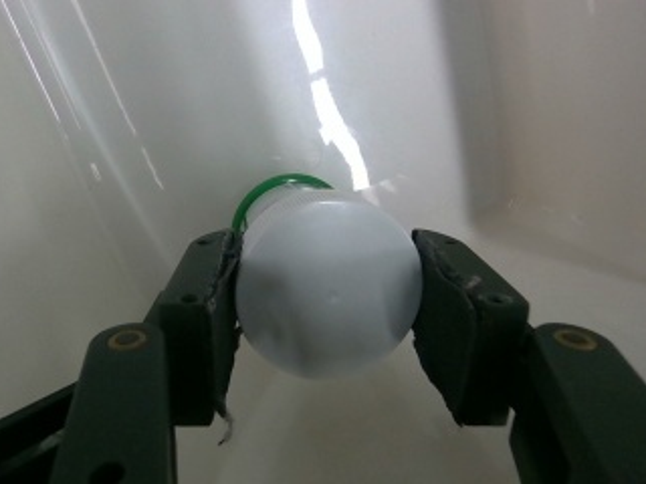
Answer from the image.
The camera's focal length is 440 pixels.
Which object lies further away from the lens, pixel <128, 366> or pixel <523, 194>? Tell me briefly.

The more distant is pixel <523, 194>.

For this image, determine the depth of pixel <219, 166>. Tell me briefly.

Somewhere near 0.151 metres.

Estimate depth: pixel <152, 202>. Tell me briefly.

Maybe 0.150 metres.

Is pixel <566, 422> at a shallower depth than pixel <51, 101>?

yep

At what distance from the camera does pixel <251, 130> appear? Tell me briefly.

Depth: 0.150 metres.

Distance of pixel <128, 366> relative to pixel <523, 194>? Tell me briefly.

Around 0.161 metres, point to point.

